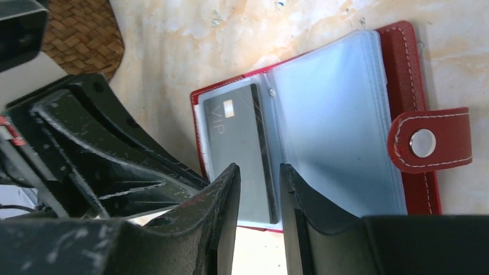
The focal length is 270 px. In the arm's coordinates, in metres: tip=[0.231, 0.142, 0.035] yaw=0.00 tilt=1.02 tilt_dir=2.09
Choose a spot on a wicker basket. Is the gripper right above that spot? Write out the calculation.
Wicker basket: at (83, 45)
Going straight down, the gripper lands at: (276, 165)
Offset right in the picture ~ -0.206 m
Offset up in the picture ~ 0.098 m
Picture right, in the arm's axes = (cos(yaw), sin(yaw)) = (cos(0.00), sin(0.00)) = (1.000, 0.000)
Picture up, in the arm's axes = (-sin(yaw), cos(yaw)) = (0.000, 1.000)
Move = offset right * picture right + offset up * picture up = -0.206 * (1.000, 0.000) + 0.098 * (0.000, 1.000) = (-0.206, 0.098) m
Goal = tip + move = (0.231, 0.142) + (-0.206, 0.098) = (0.025, 0.240) m
Length of the move = sqrt((-0.206)**2 + 0.098**2) = 0.228 m
Lined up (within 0.02 m)? 0.228 >= 0.02, so no
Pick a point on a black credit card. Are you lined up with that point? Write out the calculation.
Black credit card: at (233, 111)
Going straight down, the gripper lands at: (276, 165)
Offset right in the picture ~ -0.033 m
Offset up in the picture ~ 0.032 m
Picture right, in the arm's axes = (cos(yaw), sin(yaw)) = (cos(0.00), sin(0.00)) = (1.000, 0.000)
Picture up, in the arm's axes = (-sin(yaw), cos(yaw)) = (0.000, 1.000)
Move = offset right * picture right + offset up * picture up = -0.033 * (1.000, 0.000) + 0.032 * (0.000, 1.000) = (-0.033, 0.032) m
Goal = tip + move = (0.231, 0.142) + (-0.033, 0.032) = (0.198, 0.174) m
Length of the move = sqrt((-0.033)**2 + 0.032**2) = 0.046 m
Lined up (within 0.02 m)? 0.046 >= 0.02, so no
